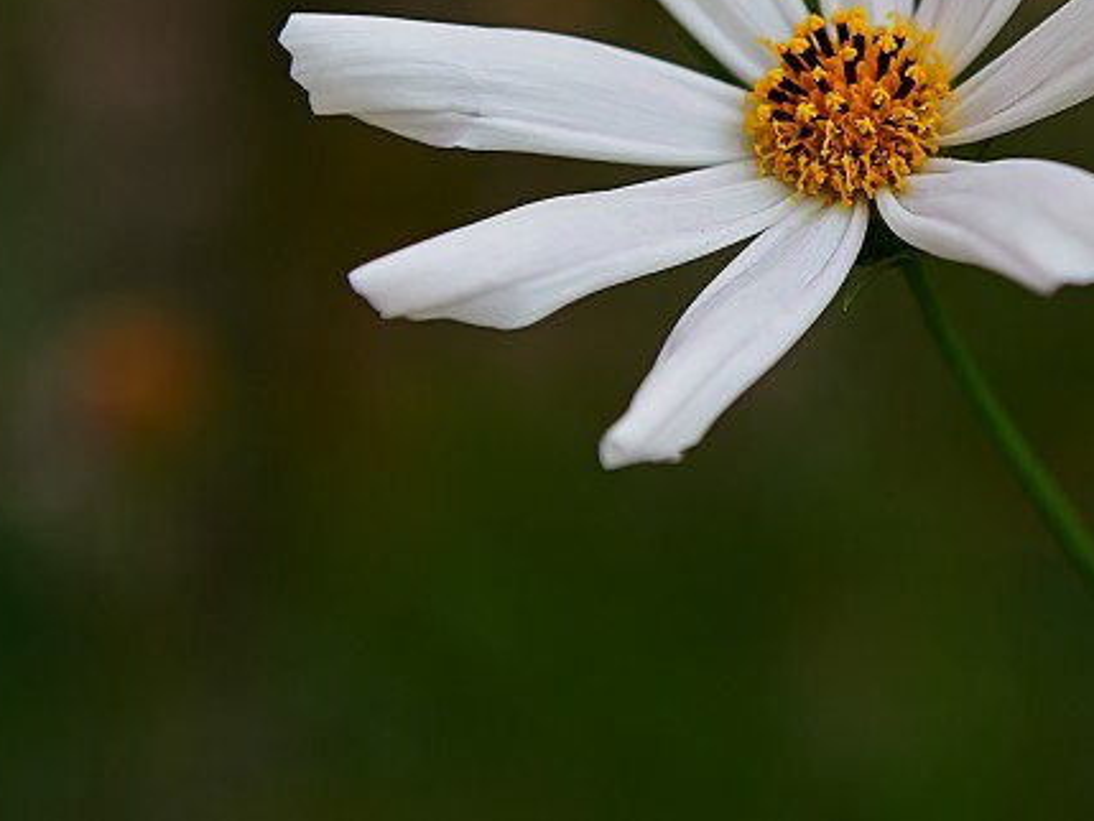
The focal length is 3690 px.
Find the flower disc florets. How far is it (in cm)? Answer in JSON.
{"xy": [847, 105], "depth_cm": 23.5}
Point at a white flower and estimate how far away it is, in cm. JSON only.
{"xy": [796, 59], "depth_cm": 24.3}
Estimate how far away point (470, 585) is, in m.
0.355
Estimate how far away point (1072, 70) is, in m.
0.221
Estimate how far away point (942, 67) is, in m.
0.243
